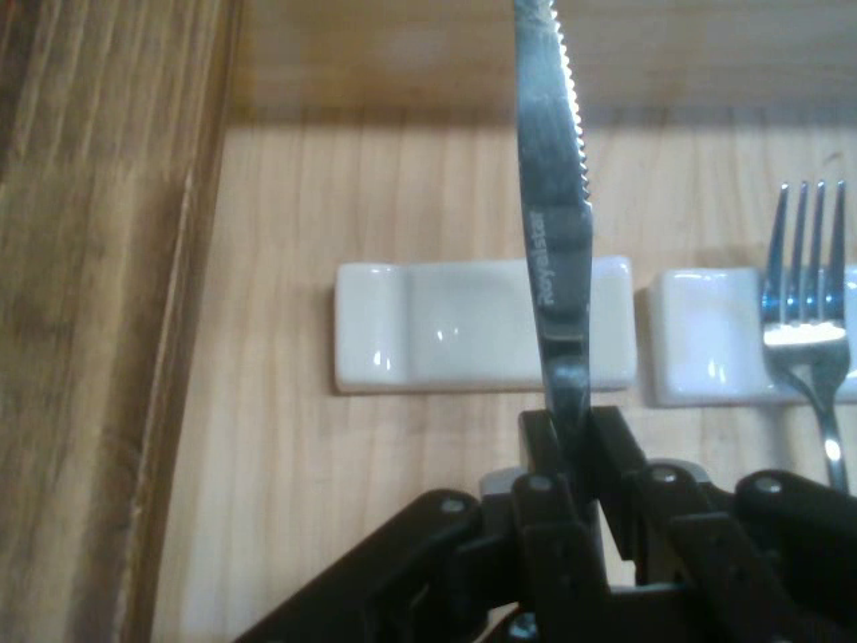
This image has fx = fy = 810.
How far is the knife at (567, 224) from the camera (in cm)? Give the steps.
Physical span ≈ 1.4 cm
Edges: (523, 228), (592, 222)
Apparent span = √((592 − 523)² + (228 − 222)²) = 69 px
Depth = focal length × physical span / apparent span = 810 × 1.4 / 69 = 16.4 cm
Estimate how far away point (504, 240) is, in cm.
30.0
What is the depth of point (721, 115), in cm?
30.7
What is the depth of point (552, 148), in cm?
16.5
